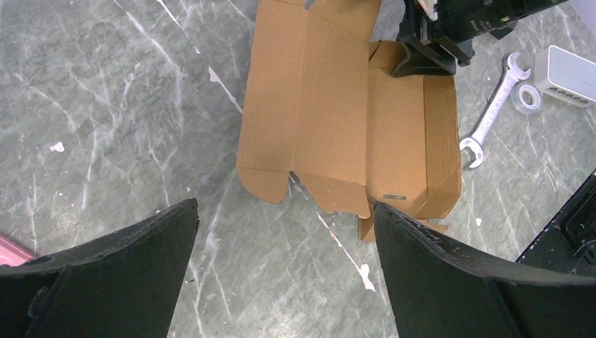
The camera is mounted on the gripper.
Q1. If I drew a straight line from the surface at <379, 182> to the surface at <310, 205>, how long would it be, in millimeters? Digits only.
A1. 86

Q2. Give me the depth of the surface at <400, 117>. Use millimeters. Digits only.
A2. 380

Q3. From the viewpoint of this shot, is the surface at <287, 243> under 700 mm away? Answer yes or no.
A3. Yes.

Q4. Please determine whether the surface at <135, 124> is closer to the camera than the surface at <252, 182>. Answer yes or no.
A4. No.

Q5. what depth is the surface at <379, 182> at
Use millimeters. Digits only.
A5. 359

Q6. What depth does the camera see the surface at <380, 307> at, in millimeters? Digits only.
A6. 349

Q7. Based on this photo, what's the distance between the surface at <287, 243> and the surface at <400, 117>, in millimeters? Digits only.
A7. 208

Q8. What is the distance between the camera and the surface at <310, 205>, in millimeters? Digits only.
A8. 355

